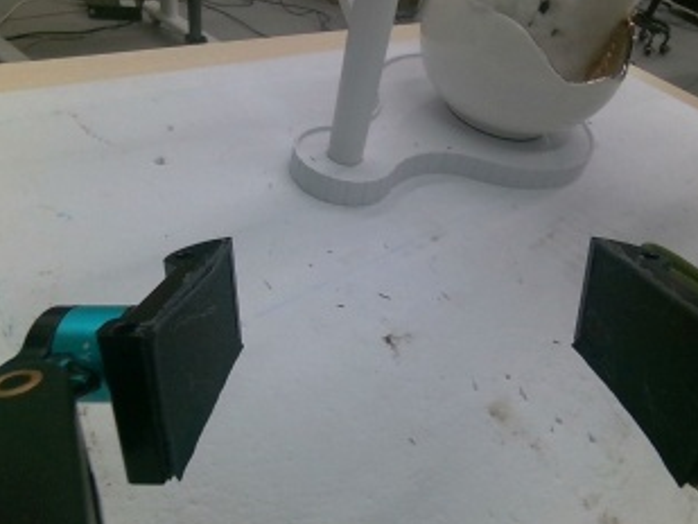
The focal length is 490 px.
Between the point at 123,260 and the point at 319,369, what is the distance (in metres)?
0.10

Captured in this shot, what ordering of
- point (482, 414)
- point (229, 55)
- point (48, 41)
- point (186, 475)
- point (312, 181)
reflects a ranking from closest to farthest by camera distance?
1. point (186, 475)
2. point (482, 414)
3. point (312, 181)
4. point (229, 55)
5. point (48, 41)

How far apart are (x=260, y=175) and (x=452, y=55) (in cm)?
13.4

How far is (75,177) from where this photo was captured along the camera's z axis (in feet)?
0.79

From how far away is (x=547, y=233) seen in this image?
28.0 centimetres

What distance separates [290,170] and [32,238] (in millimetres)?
126

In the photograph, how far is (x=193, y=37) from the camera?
1127mm

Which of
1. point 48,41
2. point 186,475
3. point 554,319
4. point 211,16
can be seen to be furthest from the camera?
point 211,16

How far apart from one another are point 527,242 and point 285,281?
139 mm

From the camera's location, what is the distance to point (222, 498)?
15.0cm

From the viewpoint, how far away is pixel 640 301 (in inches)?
3.35

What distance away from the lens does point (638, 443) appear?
0.19 m

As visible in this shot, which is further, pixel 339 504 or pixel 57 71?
pixel 57 71

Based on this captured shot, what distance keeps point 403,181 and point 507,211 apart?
64 millimetres

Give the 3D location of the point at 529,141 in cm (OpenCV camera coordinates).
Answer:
(12.3, -8.2, 33.0)

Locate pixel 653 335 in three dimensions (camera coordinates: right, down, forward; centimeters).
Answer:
(5.2, 1.3, 8.1)

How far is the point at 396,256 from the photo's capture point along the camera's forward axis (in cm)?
24.2

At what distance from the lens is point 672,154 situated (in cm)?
39.6

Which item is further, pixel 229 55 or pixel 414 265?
pixel 229 55

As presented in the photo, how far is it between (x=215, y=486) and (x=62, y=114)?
227 mm

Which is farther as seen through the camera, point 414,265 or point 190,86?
point 190,86

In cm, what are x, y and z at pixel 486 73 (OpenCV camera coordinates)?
(8.0, -10.9, 28.0)

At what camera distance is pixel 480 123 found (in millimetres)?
314
